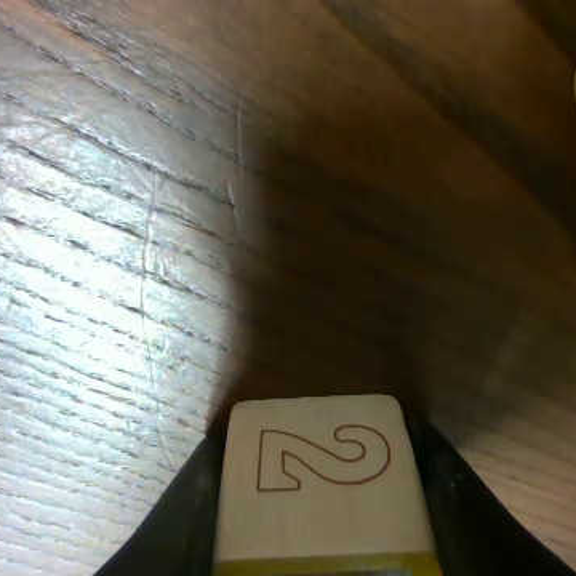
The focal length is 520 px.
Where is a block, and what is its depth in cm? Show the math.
Pixel: (322, 511)
Edge pixels: (220, 486), (419, 484)
Apparent size = sqrt((419 - 220)^2 + (486 - 484)^2) = 199 px
Actual size ≈ 2.9 cm
Depth = focal length * actual size / apparent size = 520 * 2.9 / 199 = 7.6 cm
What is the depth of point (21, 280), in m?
0.076
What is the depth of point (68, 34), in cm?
6.1
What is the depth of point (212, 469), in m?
0.081
